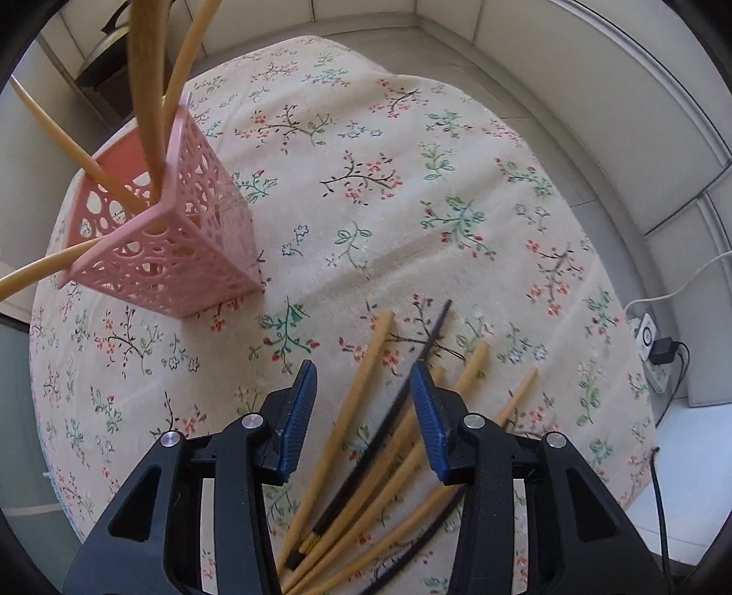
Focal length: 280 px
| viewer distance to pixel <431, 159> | 191 mm |
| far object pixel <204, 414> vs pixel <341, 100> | pixel <341, 100> |
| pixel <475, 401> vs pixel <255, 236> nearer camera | pixel <475, 401> |
